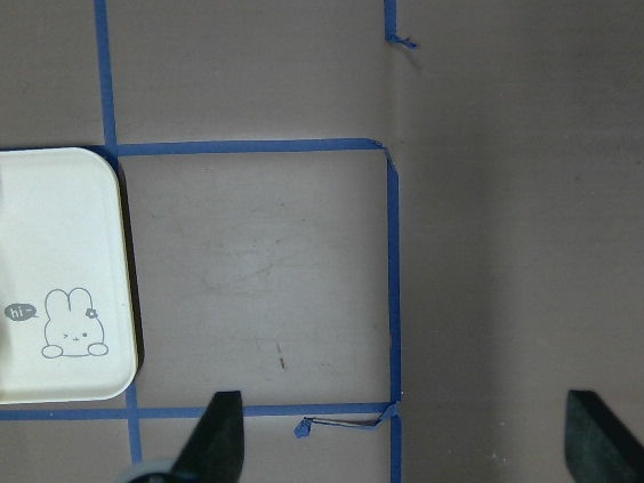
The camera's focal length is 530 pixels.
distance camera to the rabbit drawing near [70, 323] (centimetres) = 47.0
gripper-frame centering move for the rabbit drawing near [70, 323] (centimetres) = 27.9 left and 7.6 down
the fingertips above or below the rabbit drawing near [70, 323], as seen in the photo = below
